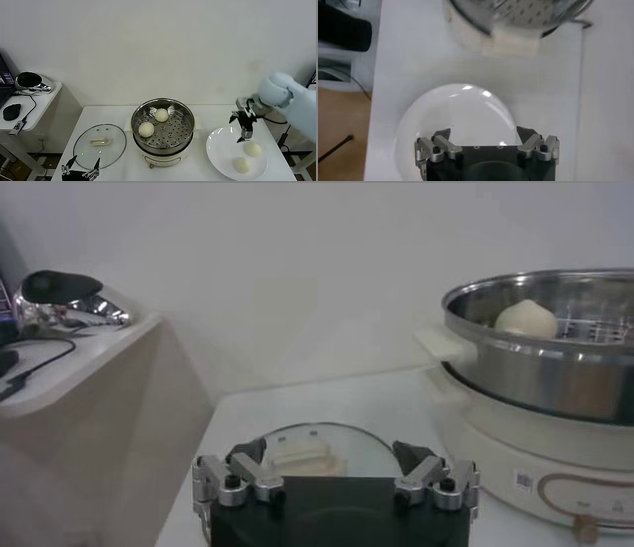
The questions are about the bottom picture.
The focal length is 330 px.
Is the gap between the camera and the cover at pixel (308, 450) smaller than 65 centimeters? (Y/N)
Y
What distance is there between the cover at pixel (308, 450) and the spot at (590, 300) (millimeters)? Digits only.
454
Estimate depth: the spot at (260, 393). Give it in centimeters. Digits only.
71.2
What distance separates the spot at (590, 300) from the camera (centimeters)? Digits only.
45.8
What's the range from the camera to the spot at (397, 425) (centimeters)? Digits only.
55.2
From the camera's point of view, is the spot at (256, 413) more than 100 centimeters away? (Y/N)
N
